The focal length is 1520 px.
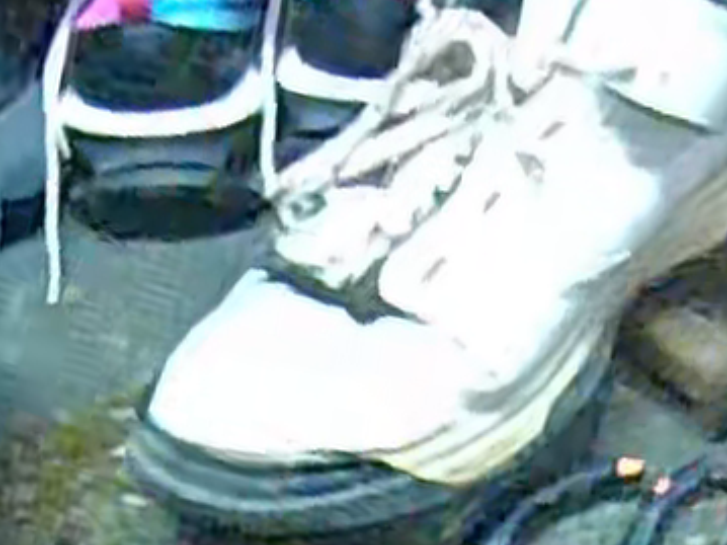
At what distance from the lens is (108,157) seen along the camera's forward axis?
60.9 cm

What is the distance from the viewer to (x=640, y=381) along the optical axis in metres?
0.51

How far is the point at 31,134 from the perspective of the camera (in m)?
0.60

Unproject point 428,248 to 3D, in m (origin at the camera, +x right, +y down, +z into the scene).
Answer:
(0.019, -0.007, 0.453)

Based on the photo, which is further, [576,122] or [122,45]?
[122,45]

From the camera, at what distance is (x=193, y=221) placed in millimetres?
618

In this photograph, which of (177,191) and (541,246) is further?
(177,191)

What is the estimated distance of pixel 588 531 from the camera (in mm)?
482

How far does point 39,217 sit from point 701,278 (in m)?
0.25

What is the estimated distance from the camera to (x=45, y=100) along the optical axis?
1.955 feet

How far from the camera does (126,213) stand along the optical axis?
0.61m

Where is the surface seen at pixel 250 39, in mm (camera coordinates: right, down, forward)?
(-43, -90, 599)

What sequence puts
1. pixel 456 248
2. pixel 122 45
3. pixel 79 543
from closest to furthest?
pixel 456 248 < pixel 79 543 < pixel 122 45

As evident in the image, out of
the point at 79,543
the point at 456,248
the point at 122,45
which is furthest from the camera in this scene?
the point at 122,45

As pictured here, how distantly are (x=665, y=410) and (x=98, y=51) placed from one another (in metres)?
0.25

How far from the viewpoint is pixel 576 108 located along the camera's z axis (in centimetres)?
46.0

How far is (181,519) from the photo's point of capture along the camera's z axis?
1.691ft

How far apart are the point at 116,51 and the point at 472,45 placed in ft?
0.55

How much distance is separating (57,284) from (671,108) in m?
0.26

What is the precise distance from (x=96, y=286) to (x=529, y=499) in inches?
8.12

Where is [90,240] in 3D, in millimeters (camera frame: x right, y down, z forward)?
(-106, -12, 606)

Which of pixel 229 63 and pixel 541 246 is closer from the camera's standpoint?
pixel 541 246

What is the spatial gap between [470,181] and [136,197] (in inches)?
7.63
